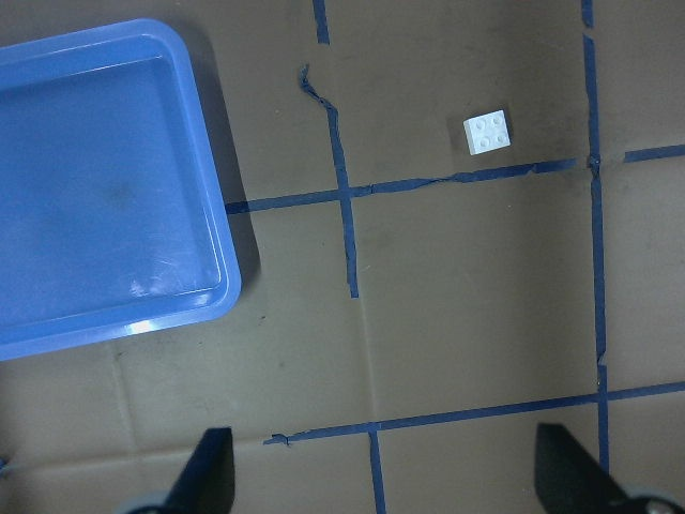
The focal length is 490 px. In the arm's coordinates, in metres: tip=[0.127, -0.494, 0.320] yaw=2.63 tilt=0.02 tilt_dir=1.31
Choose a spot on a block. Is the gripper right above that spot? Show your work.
Block: at (486, 131)
Going straight down, the gripper lands at: (356, 279)
Error right in the picture ≈ 0.117 m
Error up in the picture ≈ 0.135 m
Picture right, in the arm's axes = (cos(yaw), sin(yaw)) = (cos(2.63), sin(2.63)) = (-0.872, 0.490)
Picture up, in the arm's axes = (-sin(yaw), cos(yaw)) = (-0.490, -0.872)
Move = error right * picture right + error up * picture up = 0.117 * (-0.872, 0.490) + 0.135 * (-0.490, -0.872) = (-0.168, -0.060) m
Target = tip + move = (0.127, -0.494) + (-0.168, -0.060) = (-0.041, -0.554) m
Length of the move = sqrt((-0.168)^2 + (-0.060)^2) = 0.178 m
Lined up (within 0.02 m)? 0.178 >= 0.02, so no
